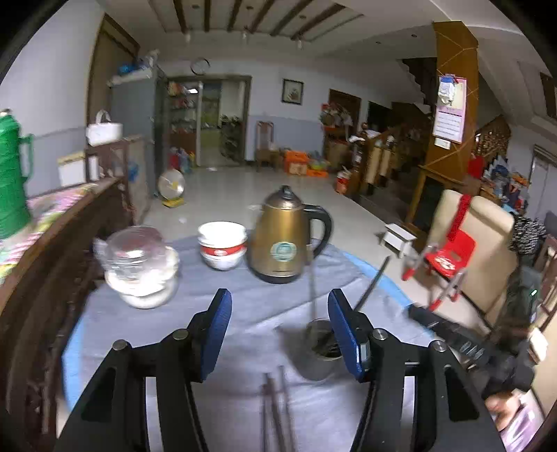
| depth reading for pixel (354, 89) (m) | 4.079 |
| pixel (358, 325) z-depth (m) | 0.082 |
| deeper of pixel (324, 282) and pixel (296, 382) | pixel (324, 282) |
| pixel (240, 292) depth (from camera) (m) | 0.512 |
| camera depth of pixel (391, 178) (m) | 3.131 |
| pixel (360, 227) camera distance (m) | 2.343 |
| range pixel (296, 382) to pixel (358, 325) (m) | 0.326 |
